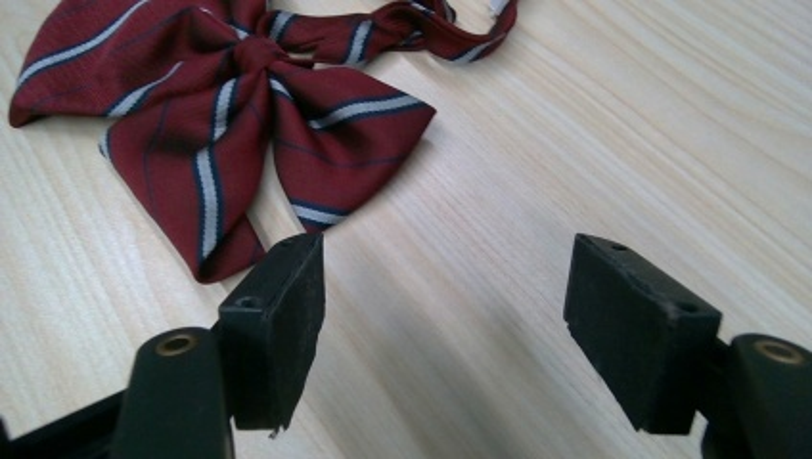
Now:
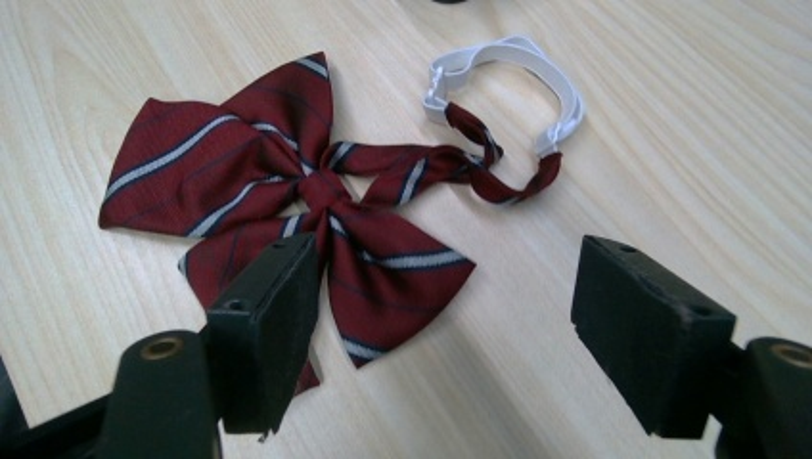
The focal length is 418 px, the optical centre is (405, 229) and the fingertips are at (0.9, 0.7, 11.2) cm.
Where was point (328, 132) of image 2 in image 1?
[264, 0]
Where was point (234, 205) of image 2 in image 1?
[161, 81]
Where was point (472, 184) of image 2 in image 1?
[426, 47]
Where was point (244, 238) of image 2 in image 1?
[173, 111]
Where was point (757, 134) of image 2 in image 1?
out of view
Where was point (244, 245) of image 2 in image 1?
[173, 119]
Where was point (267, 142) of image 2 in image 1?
[197, 13]
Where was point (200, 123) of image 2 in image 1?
[124, 7]
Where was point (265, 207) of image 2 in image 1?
[195, 78]
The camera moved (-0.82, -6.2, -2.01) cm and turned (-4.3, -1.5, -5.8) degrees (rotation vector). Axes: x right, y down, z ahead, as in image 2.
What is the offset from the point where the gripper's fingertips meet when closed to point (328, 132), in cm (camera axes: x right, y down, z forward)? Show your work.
Same point in image 1: (264, 0)
Lens distortion: small
Without the rotation = (264, 0) rotated by (4.3, 1.5, 5.8) degrees = (296, -54)
Disparity in y = -54 - 132 = -186 px
Pixels from centre = -54 - 229 = -283 px
Depth = (focal length * move down - pixels from centre * move ahead) / disparity = (418 * (-6.2) - (-283) * (-2.01)) / (-186) = (-2591.6 - 568.83) / (-186) = -3160.43 / (-186) = 17.0 cm
Right of the camera = (x - centre x) * depth / focal length = (328 - 405) * 17.0 / 418 = -3.1 cm
Down from the camera = (y - centre y) * depth / focal length = (132 - 229) * 17.0 / 418 = -3.9 cm
From the fingertips = (right, down, depth) - fingertips = (-3.1, -3.9, 17.0) - (0.9, 0.7, 11.2) = (-4.0, -4.6, 5.8) cm
If I closed now, would that point be between the fingertips? no
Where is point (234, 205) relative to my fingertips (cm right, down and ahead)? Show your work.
Same point in image 1: (161, 81)
Lens distortion: small
Without the rotation = (161, 81) rotated by (4.3, 1.5, 5.8) degrees = (186, 23)
Disparity in y = 23 - 205 = -182 px
Pixels from centre = 23 - 229 = -206 px
Depth = (focal length * move down - pixels from centre * move ahead) / disparity = (418 * (-6.2) - (-206) * (-2.01)) / (-182) = (-2591.6 - 414.06) / (-182) = -3005.66 / (-182) = 16.5 cm
Right of the camera = (x - centre x) * depth / focal length = (234 - 405) * 16.5 / 418 = -6.8 cm
Down from the camera = (y - centre y) * depth / focal length = (205 - 229) * 16.5 / 418 = -0.9 cm
From the fingertips = (right, down, depth) - fingertips = (-6.8, -0.9, 16.5) - (0.9, 0.7, 11.2) = (-7.7, -1.6, 5.3) cm
If I closed now, would that point be between the fingertips? no
